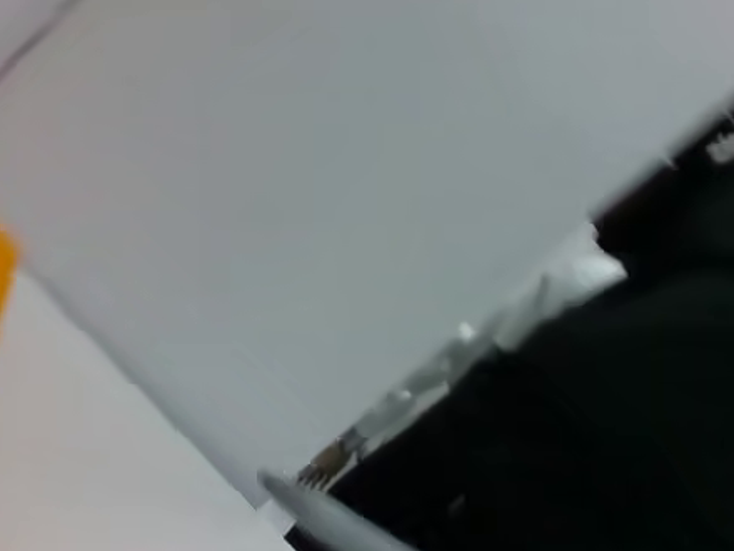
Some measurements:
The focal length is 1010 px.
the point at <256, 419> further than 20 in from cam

yes

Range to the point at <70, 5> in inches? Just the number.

30.6

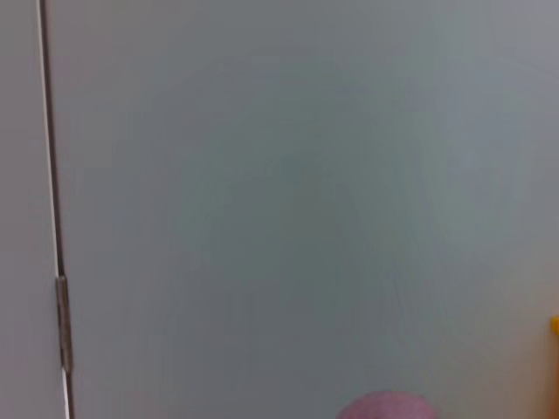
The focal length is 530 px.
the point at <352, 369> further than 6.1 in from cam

yes

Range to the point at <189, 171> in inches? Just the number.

11.2

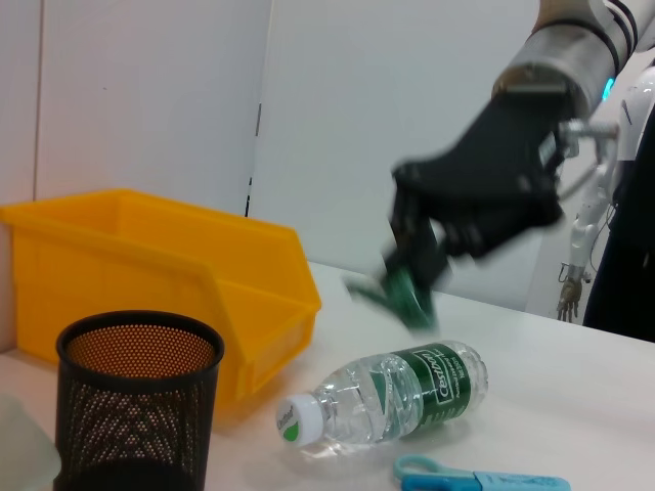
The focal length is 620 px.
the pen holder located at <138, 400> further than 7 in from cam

yes

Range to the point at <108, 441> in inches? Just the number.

11.8

